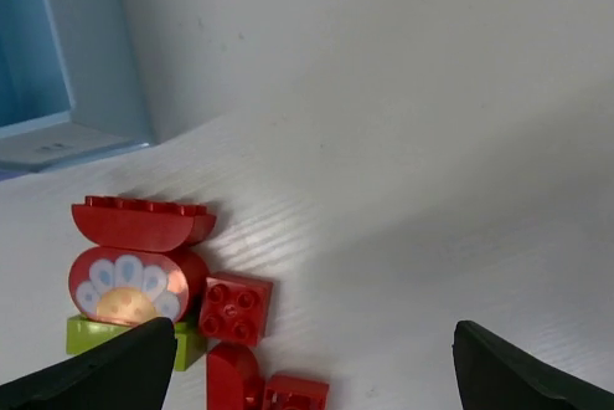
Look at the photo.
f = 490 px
If the camera pans right, will the light blue bin at pixel (31,88) drift toward the middle of the frame?
Answer:
no
If a curtain were drawn across the photo starting from the left edge, would the light blue bin at pixel (31,88) be hidden before the centre is?
Answer:
yes
